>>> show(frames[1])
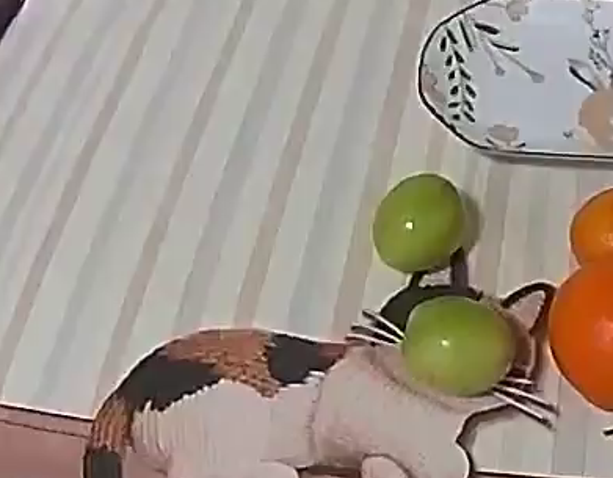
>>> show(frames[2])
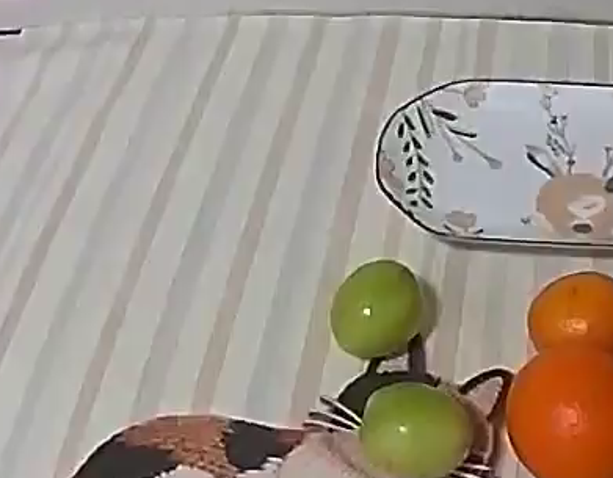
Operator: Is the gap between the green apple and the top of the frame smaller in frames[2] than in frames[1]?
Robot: no
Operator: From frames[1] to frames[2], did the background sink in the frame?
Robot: yes
